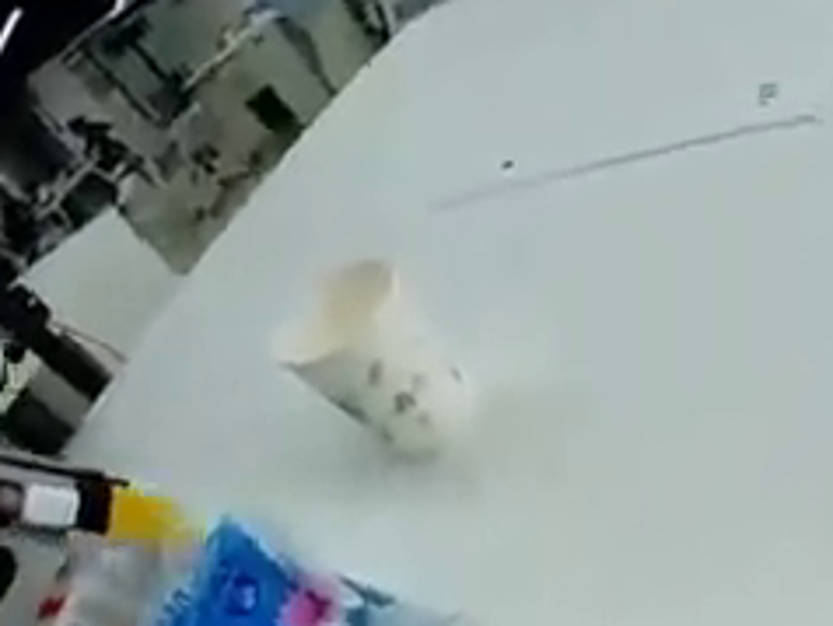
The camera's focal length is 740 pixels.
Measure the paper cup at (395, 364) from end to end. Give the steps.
Physical span ≈ 9.3 cm
Edge pixels: (316, 298), (464, 421)
Apparent span = √((464 - 316)² + (421 - 298)²) = 192 px
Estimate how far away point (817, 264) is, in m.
0.286
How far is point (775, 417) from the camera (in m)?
0.253
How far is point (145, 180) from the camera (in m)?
4.752
